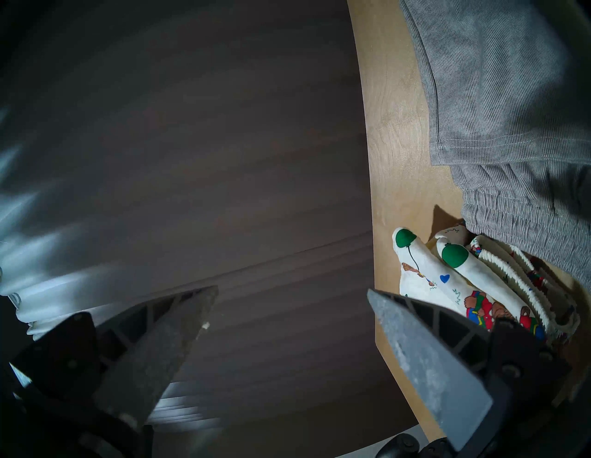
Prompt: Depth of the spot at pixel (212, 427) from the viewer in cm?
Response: I'd estimate 176.0 cm.

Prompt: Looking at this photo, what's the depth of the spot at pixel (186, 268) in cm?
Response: About 100.1 cm.

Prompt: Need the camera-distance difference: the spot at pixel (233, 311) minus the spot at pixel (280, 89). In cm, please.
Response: About 42.0 cm.

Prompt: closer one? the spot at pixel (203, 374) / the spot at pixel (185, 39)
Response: That's the spot at pixel (185, 39).

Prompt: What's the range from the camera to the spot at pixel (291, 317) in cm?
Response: 125.4 cm.

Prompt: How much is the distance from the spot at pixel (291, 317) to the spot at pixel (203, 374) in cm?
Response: Roughly 75.1 cm in a straight line.

